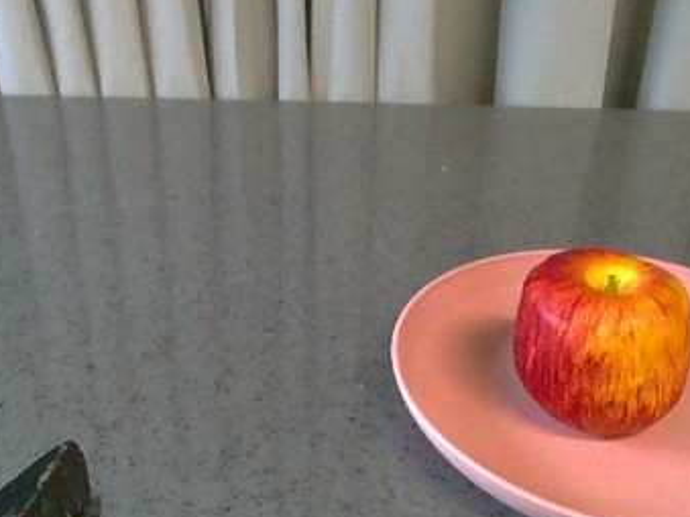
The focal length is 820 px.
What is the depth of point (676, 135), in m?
0.68
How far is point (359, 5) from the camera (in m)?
0.68
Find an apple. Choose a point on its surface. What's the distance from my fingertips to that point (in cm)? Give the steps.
Where the fingertips would meet: pixel (414, 454), depth ~ 10.2 cm
Apple: pixel (603, 342), depth ~ 29.5 cm
Ahead = object depth - fingertip depth = 29.5 - 10.2 = 19.3 cm
Right of the fingertips ~ 8.6 cm
Down from the fingertips ~ 0.1 cm
Distance = sqrt(ahead**2 + right**2 + down**2) = sqrt(19.3**2 + 8.6**2 + 0.1**2) = 21.1 cm
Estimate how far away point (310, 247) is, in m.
0.49
